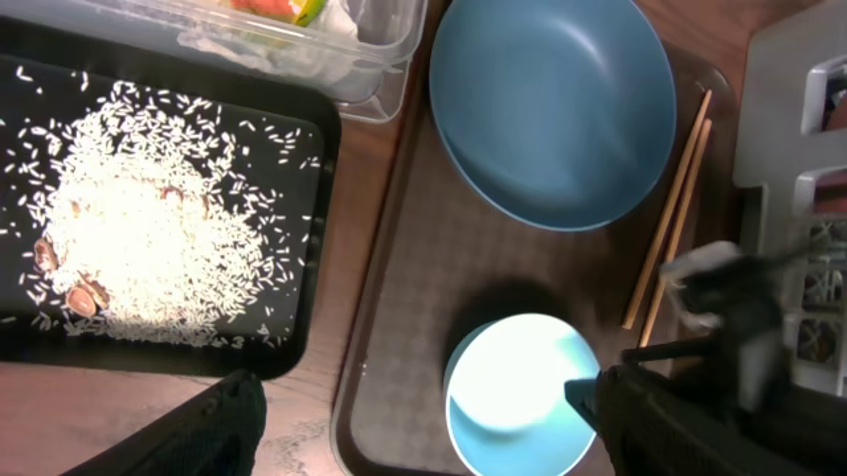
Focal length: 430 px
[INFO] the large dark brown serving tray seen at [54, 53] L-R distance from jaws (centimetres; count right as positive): -23.3
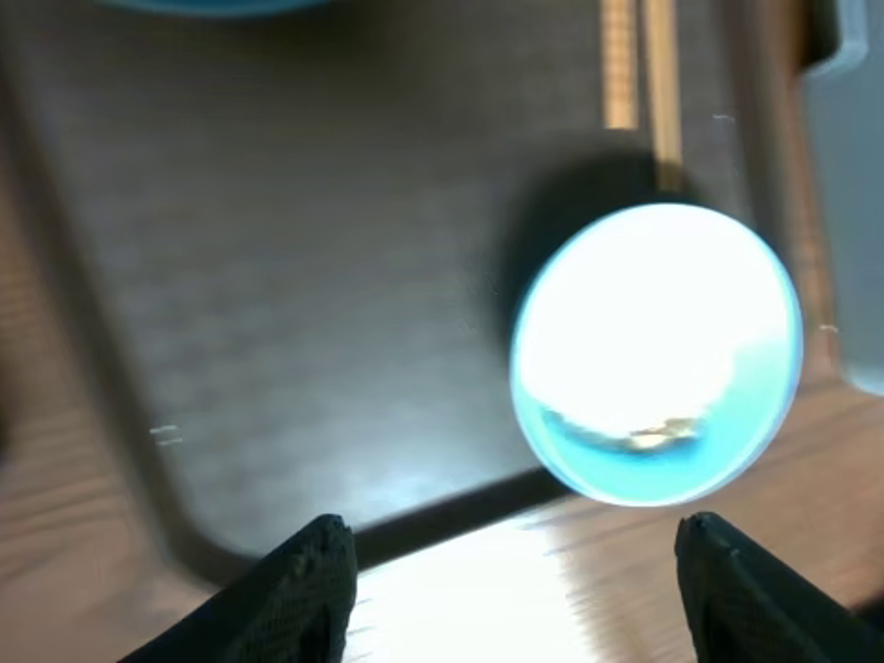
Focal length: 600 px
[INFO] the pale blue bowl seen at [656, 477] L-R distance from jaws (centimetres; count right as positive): 6.3
